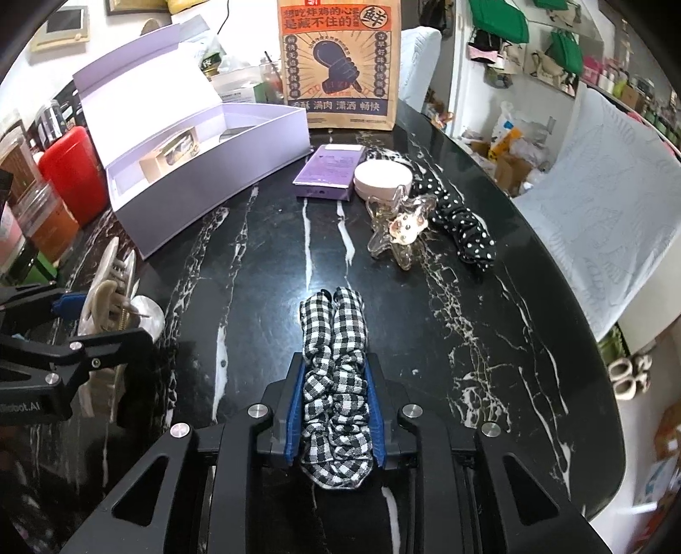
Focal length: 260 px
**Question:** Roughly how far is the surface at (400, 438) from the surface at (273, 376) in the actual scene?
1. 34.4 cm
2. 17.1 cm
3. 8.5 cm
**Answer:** 3

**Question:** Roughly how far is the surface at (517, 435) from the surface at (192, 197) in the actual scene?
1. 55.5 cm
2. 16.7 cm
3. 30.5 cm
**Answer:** 3

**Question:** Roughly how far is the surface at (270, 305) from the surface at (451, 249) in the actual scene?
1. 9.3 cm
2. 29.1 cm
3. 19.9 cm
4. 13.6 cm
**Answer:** 4

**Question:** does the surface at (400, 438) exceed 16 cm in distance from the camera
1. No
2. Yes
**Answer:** 1

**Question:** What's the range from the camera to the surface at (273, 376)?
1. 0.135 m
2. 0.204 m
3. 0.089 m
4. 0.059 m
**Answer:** 1

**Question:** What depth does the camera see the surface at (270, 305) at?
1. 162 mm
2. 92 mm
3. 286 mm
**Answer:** 1

